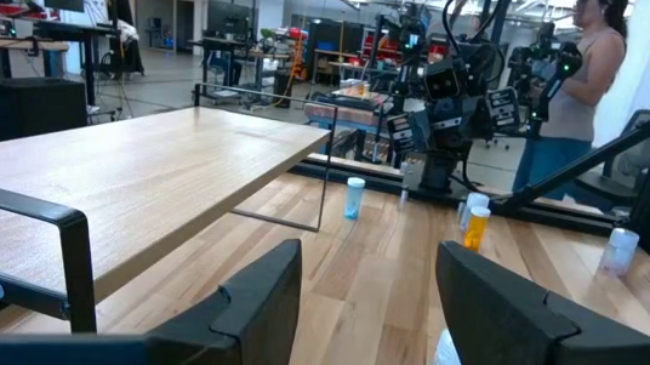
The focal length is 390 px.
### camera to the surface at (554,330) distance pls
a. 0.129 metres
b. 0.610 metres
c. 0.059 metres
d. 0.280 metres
c

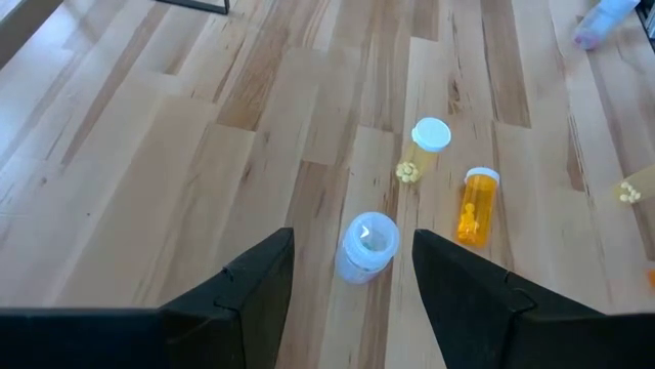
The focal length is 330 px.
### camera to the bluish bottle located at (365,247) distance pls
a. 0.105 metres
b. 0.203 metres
b

